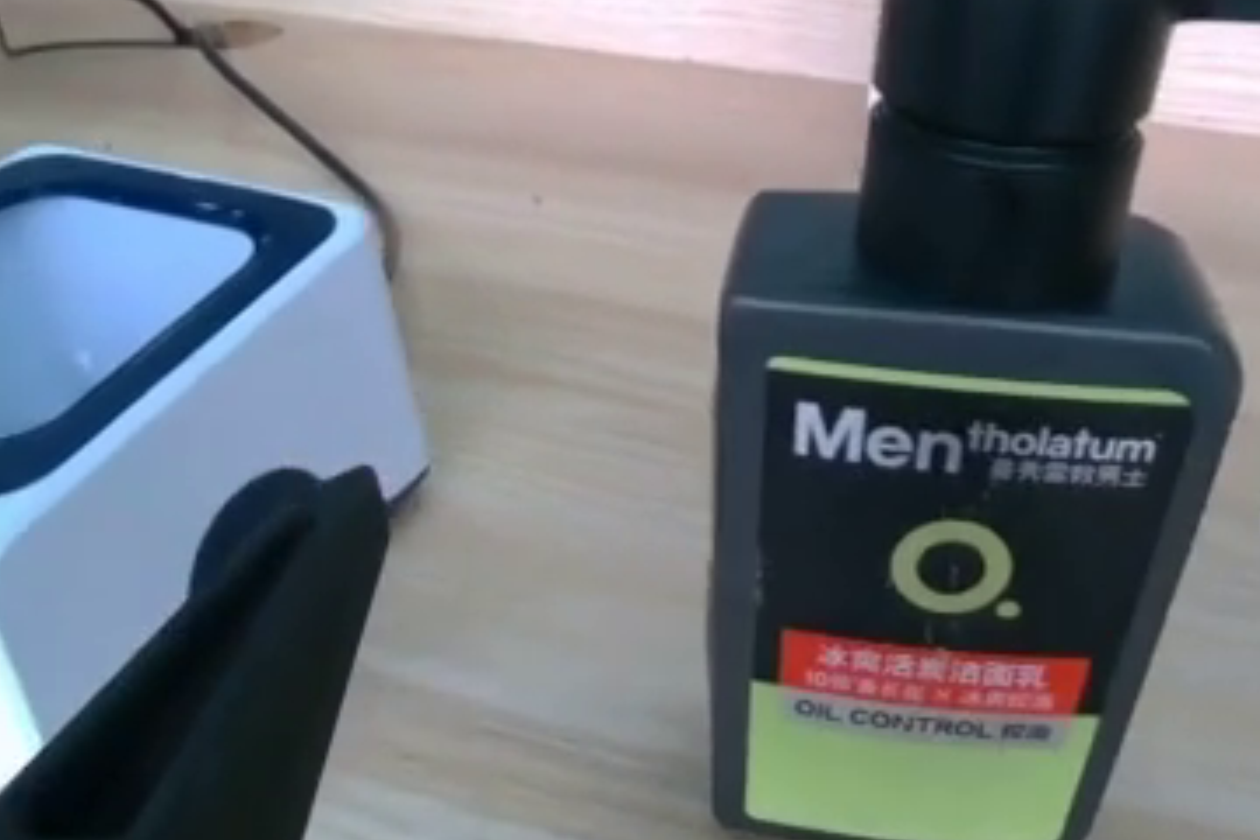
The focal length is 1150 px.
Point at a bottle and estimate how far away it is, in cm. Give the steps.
Position in the image: (978, 358)
Opposite edges: (722, 324), (1222, 443)
Size in pixels = sqrt((1222 - 722)^2 + (443 - 324)^2) = 514 px
True size ≈ 6.7 cm
Depth = focal length * true size / size in pixels = 1150 * 6.7 / 514 = 15.0 cm
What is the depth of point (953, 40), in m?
0.132
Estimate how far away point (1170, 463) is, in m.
0.151
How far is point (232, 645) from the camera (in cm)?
9.5
